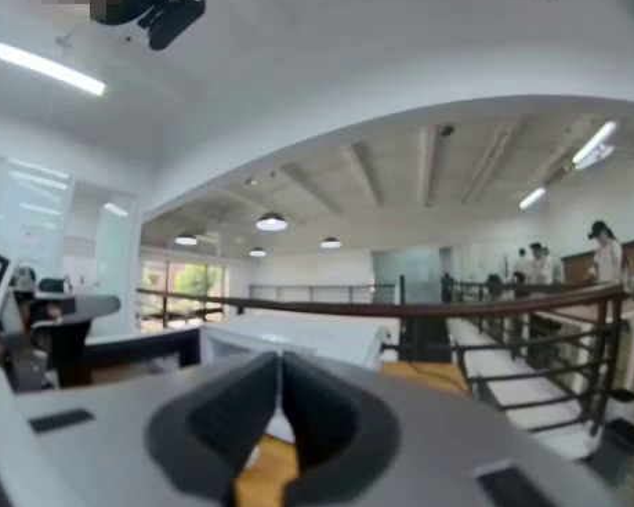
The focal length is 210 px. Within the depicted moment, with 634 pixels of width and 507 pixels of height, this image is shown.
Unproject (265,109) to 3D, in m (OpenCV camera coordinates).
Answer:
(-0.426, -1.327, 1.641)

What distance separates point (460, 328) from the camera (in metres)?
3.63

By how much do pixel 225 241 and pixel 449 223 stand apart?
5.83 m

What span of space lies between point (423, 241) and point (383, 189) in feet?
5.11

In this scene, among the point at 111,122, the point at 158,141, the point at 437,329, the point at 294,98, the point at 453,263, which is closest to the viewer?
the point at 294,98

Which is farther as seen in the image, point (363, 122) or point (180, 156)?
point (180, 156)

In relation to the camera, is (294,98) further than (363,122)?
Yes

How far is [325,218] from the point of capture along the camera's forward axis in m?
5.95

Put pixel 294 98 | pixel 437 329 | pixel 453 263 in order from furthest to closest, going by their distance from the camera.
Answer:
pixel 453 263 → pixel 437 329 → pixel 294 98

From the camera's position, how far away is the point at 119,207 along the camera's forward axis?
2246mm

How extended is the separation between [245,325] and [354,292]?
5.09m

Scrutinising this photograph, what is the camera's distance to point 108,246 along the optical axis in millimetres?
2115

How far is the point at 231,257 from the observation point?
17.995ft

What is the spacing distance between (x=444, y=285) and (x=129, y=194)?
6.47 metres

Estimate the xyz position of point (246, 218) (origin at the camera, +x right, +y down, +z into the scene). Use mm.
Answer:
(-1973, -990, 5585)

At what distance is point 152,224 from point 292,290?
4.22 meters

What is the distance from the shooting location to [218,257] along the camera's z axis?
5.29 m

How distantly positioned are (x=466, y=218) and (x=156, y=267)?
25.470ft

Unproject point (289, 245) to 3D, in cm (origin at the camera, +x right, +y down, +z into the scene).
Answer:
(-79.5, -24.3, 599.7)

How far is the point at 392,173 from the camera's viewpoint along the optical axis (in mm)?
4205

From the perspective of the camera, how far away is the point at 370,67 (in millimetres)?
1270

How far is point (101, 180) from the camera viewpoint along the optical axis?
179.1 centimetres
